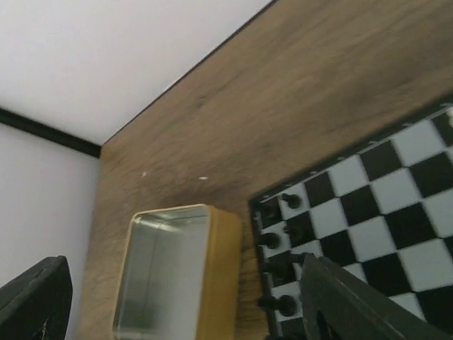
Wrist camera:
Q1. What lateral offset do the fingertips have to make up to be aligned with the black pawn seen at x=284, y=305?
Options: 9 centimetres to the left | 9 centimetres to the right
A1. 9 centimetres to the right

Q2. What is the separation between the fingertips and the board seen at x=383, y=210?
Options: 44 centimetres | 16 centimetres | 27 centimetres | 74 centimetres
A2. 27 centimetres

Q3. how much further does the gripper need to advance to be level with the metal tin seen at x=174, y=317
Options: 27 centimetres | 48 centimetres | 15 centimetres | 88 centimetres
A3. 27 centimetres

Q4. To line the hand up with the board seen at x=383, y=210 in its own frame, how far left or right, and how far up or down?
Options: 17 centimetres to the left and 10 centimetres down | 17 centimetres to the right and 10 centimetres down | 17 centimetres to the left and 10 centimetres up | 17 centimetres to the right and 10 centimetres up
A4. 17 centimetres to the right and 10 centimetres down

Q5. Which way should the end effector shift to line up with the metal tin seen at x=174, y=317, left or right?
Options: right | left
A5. left

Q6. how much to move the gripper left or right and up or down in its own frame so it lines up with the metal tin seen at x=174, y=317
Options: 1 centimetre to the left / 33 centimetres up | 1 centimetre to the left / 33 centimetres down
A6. 1 centimetre to the left / 33 centimetres down

